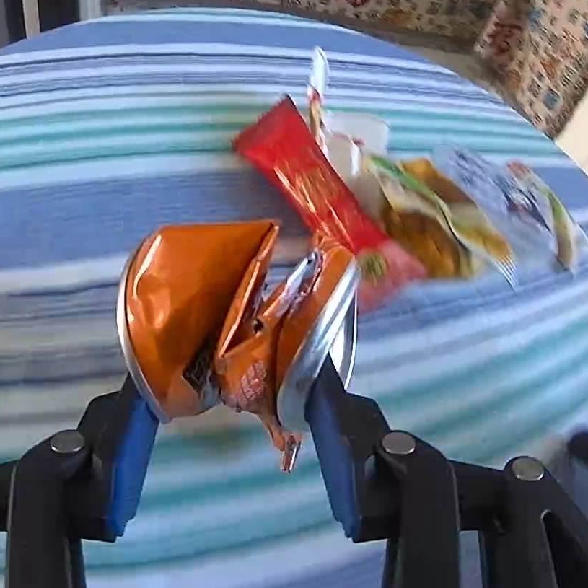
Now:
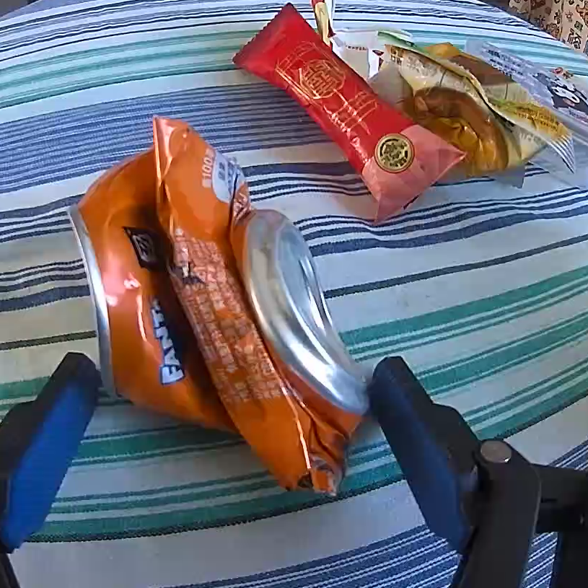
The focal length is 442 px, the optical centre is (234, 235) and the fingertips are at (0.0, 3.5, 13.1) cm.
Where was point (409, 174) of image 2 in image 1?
[381, 285]
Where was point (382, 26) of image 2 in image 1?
[362, 108]
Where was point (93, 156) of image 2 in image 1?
[107, 238]
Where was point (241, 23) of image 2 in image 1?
[234, 95]
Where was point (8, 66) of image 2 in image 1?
[8, 118]
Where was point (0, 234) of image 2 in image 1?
[32, 313]
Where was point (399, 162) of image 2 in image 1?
[374, 275]
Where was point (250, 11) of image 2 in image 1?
[243, 79]
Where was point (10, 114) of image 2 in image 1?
[16, 178]
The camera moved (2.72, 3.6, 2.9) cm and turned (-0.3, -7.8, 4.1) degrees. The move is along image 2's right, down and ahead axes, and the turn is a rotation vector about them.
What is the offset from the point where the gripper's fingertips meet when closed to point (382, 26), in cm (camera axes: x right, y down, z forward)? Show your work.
In image 1: (362, 108)
Lens distortion: too large to triangulate
Depth ≈ 24.8 cm
Right of the camera ≈ 9.5 cm
Down from the camera ≈ -13.3 cm
From the fingertips = (right, down, depth) - fingertips = (9.5, -13.3, 24.8) - (0.0, 3.5, 13.1) = (9.5, -16.8, 11.7) cm
Between the fingers? no
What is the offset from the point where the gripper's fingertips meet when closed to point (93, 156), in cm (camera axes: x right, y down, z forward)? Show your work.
In image 1: (107, 238)
Lens distortion: small
Without the rotation = (107, 238) rotated by (0.3, 7.8, -4.1) degrees = (170, 242)
Disparity in y = 242 - 156 = 86 px
Pixels from centre = 242 - 235 = 7 px
Depth = (focal length * move down - pixels from centre * move ahead) / disparity = (442 * 3.6 - 7 * 2.9) / 86 = (1591.2 - 20.3) / 86 = 1570.9 / 86 = 18.3 cm
Right of the camera ≈ -6.1 cm
Down from the camera ≈ -3.4 cm
From the fingertips = (right, down, depth) - fingertips = (-6.1, -3.4, 18.3) - (0.0, 3.5, 13.1) = (-6.1, -6.9, 5.2) cm
Between the fingers? no
